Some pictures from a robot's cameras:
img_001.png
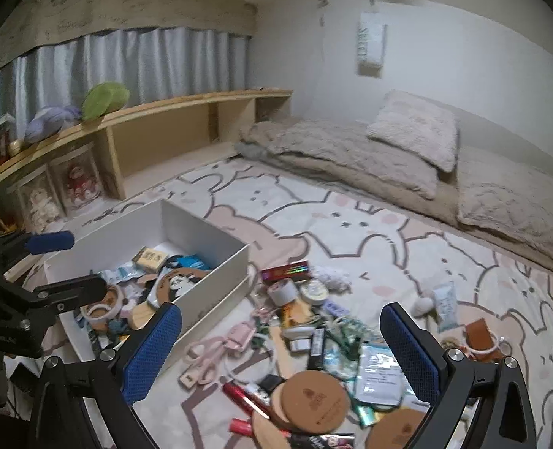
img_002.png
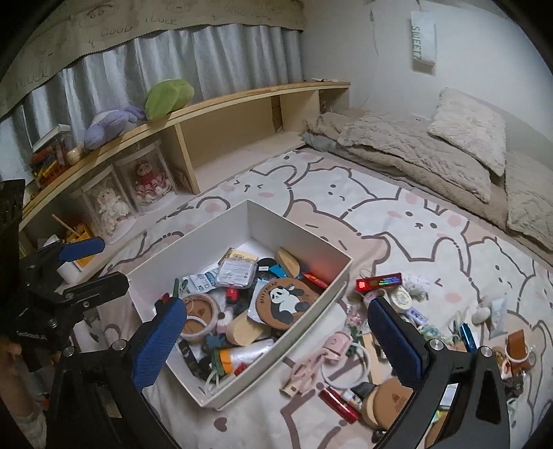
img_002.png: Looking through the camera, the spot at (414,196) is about 62.2 cm away.
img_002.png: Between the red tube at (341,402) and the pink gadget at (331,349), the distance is 9.5 cm.
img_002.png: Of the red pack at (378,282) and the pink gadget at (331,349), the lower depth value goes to the pink gadget.
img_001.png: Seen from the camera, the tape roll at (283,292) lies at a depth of 36.8 cm.
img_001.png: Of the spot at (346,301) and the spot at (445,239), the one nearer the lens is the spot at (346,301).
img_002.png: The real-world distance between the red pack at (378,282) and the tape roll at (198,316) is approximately 33.2 cm.
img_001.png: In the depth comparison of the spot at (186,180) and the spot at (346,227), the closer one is the spot at (346,227).
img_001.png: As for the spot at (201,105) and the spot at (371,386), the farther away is the spot at (201,105).
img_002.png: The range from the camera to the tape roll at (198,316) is 35.0 cm.
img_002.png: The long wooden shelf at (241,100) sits 60.7 cm from the camera.
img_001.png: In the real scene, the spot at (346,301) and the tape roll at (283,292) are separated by 13.3 cm, point to point.
